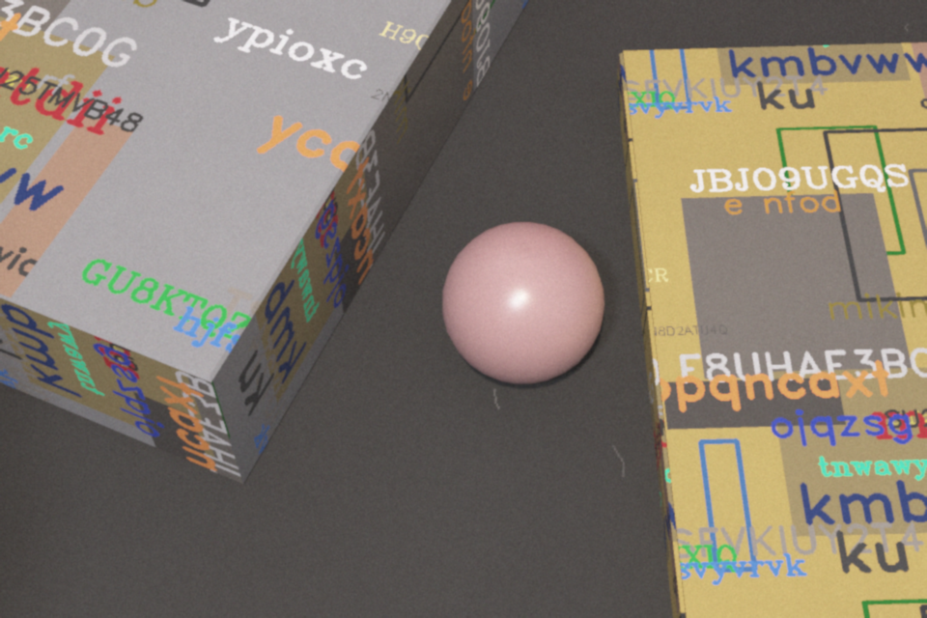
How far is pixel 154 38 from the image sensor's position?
1.211 ft

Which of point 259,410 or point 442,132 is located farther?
point 442,132

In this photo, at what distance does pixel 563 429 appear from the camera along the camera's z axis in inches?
14.31

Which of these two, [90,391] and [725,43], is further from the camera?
[725,43]

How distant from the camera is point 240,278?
329 mm

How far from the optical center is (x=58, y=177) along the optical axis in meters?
0.345

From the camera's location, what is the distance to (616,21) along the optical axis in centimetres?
43.9

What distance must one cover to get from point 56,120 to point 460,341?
11.2cm

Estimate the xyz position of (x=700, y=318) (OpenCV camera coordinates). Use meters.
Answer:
(0.059, 0.002, 0.364)

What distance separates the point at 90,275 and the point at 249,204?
0.040 metres

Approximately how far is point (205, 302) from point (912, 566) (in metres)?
0.169

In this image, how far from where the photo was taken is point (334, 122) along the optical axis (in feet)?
1.159

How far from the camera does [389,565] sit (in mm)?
344

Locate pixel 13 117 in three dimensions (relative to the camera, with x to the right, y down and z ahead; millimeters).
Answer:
(-109, -47, 356)

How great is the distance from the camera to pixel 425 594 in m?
0.340

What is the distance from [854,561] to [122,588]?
16.8 centimetres

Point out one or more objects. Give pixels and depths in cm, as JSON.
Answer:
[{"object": "ball", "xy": [522, 302], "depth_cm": 34.0}]

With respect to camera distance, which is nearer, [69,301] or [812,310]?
[69,301]
